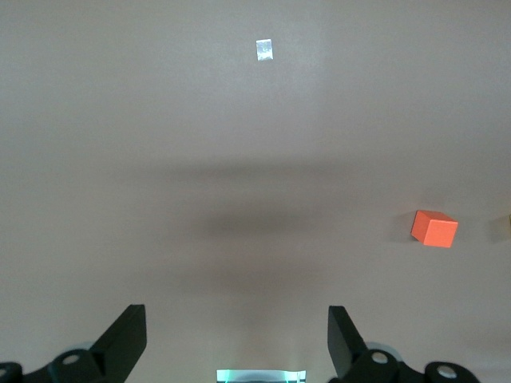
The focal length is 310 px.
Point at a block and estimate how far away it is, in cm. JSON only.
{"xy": [433, 229], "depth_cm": 52.7}
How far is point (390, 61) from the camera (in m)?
0.49
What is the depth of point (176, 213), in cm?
56.9
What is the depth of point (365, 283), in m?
0.61
